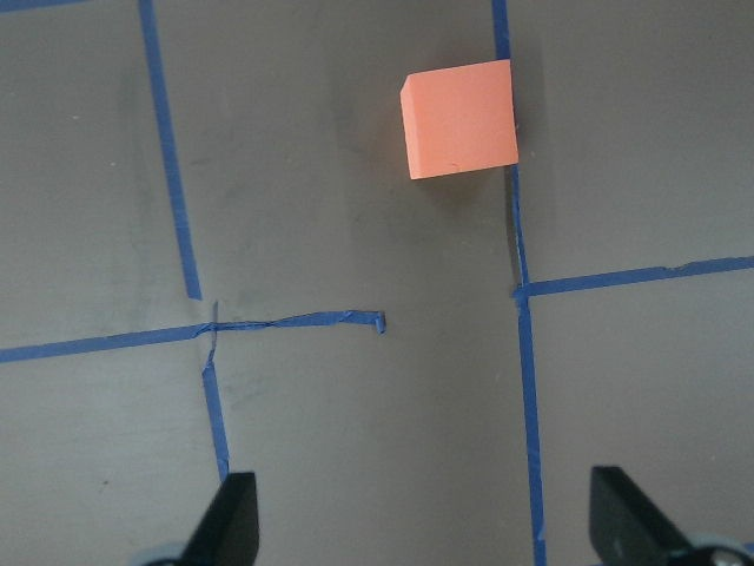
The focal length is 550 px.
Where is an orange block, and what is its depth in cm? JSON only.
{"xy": [460, 126], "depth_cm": 32.8}
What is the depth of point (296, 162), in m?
0.386
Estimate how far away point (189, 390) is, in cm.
41.1
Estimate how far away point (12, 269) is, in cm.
39.3
